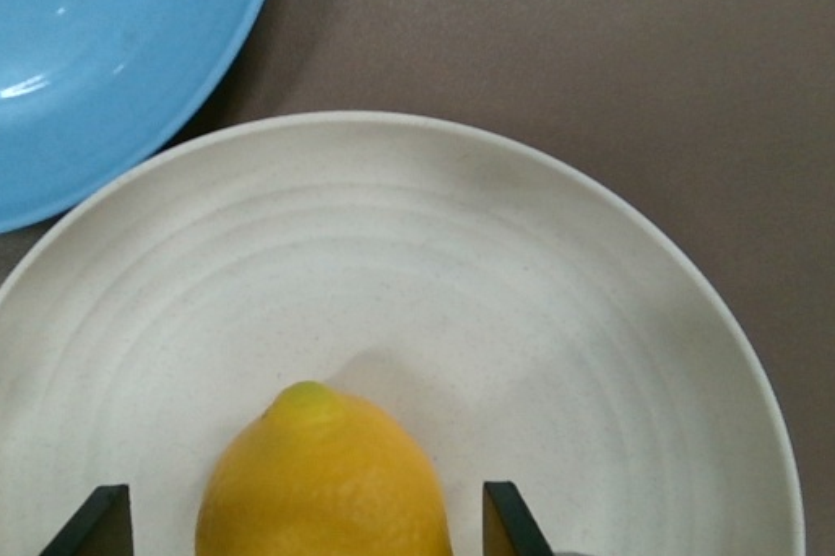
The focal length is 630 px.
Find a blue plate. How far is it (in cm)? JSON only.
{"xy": [28, 28], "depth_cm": 17.3}
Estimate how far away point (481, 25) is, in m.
0.180
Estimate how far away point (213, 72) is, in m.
0.148
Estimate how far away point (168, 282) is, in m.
0.166
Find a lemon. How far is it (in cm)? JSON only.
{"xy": [324, 553], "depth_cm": 13.3}
